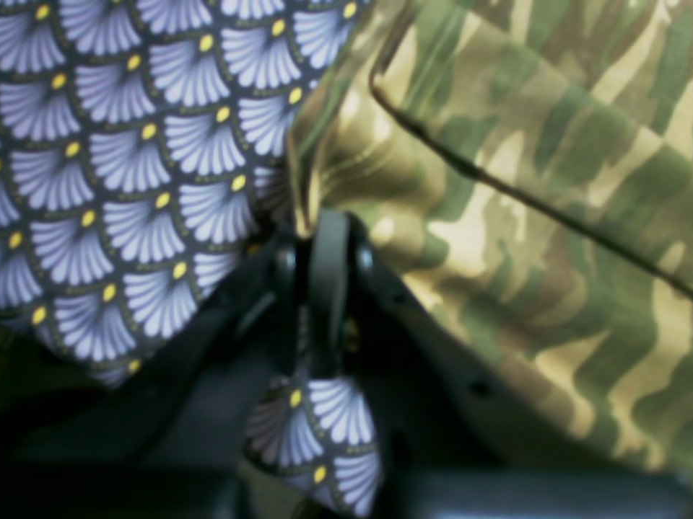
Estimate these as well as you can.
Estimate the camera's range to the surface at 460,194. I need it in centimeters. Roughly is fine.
~15 centimeters
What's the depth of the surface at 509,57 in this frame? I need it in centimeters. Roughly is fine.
~15 centimeters
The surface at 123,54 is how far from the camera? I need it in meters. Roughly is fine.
~0.14 meters
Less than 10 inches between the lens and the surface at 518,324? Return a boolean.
True
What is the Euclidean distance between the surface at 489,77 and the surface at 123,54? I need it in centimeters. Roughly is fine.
~14 centimeters
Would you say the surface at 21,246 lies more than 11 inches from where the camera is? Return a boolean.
False
